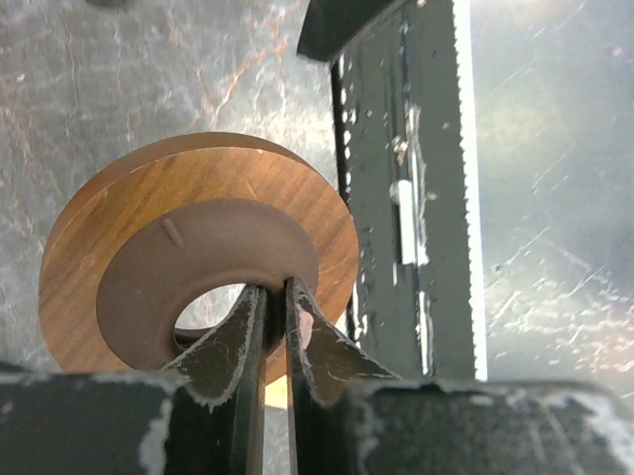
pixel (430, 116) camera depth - 0.409m
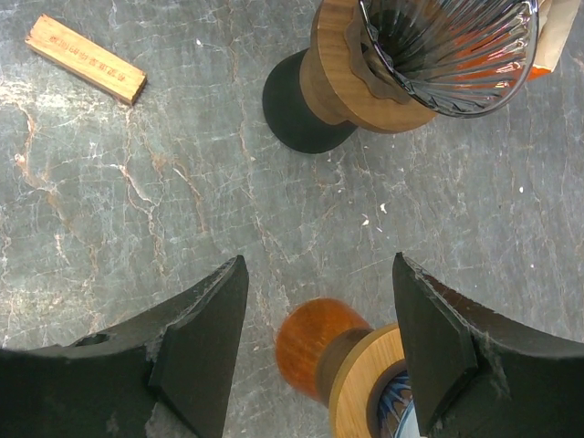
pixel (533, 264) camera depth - 0.474m
